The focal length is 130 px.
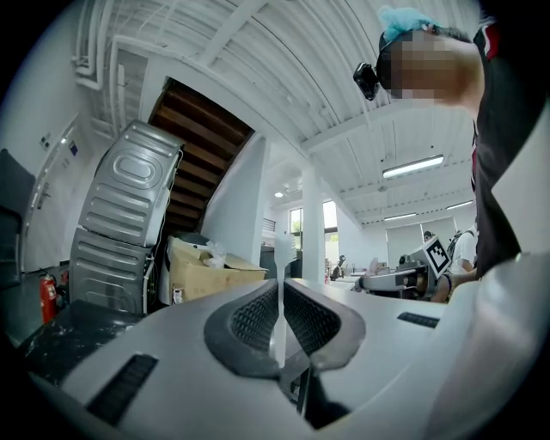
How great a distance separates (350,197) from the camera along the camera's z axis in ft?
10.180

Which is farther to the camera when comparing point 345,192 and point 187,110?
point 345,192

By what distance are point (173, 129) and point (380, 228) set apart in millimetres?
6932

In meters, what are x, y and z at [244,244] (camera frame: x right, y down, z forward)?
(-0.307, 0.271, 1.254)

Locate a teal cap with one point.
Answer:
[408,18]

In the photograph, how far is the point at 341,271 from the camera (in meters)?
2.842

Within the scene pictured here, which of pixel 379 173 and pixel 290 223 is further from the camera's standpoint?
pixel 290 223

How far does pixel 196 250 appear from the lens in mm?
1039

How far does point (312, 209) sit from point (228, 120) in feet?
5.519

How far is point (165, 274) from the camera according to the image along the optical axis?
1101mm

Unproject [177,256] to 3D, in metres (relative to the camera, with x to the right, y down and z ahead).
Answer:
(-0.588, 0.237, 0.656)

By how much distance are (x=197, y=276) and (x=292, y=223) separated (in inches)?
166.64

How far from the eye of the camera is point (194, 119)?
49.56 inches

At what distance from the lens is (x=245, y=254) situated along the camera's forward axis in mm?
1199

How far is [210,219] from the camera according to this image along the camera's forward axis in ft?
7.244

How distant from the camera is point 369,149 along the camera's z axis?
5.890ft

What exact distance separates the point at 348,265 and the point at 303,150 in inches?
207.43

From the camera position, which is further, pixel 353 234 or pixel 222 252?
pixel 353 234
